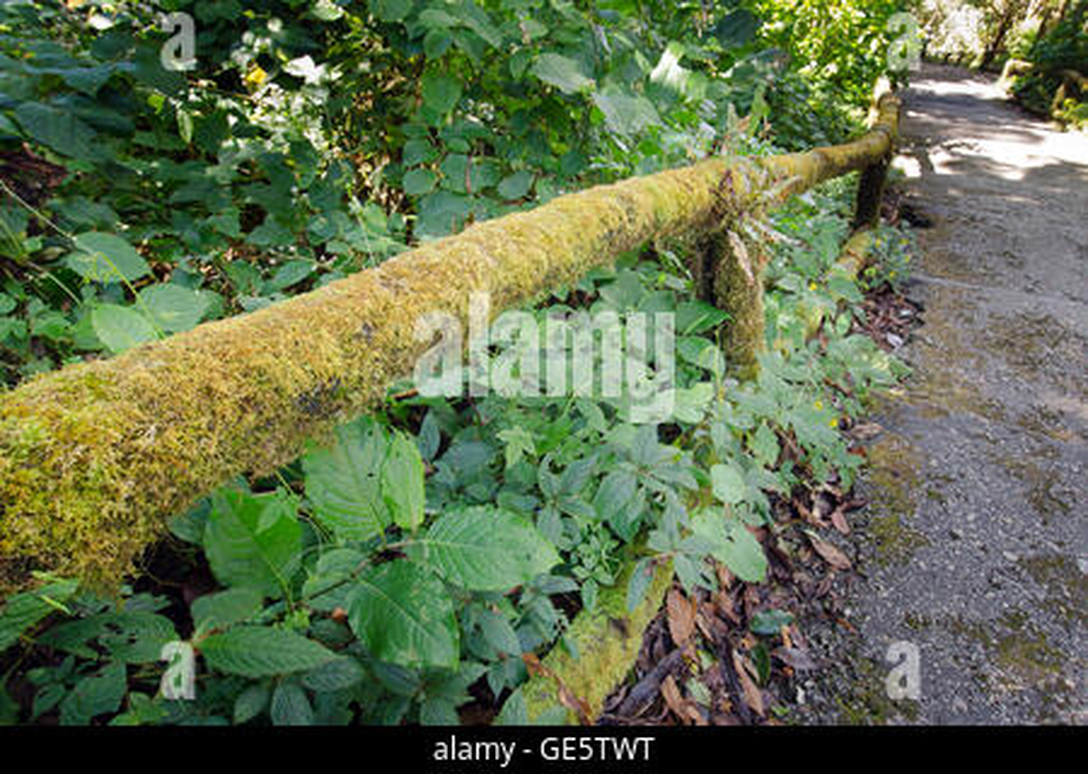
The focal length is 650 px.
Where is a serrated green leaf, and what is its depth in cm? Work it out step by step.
Position in the image: (262, 651)
Opposite edges: (201, 649), (334, 654)
Span in the image = sqrt((334 - 201)^2 + (654 - 649)^2) = 133 px
Actual span ≈ 10.3 cm
Distance from the camera = focal length * actual span / span in the image = 650 * 10.3 / 133 = 50.3 cm
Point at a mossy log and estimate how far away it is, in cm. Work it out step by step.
Position in the image: (598, 647)
Opposite edges: (535, 719), (670, 562)
Span in the image = sqrt((670 - 535)^2 + (719 - 562)^2) = 207 px
Actual span ≈ 25.5 cm
Distance from the camera = focal length * actual span / span in the image = 650 * 25.5 / 207 = 80.1 cm
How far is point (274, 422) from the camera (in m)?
0.513
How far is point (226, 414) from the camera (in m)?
0.486
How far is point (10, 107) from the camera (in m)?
0.732
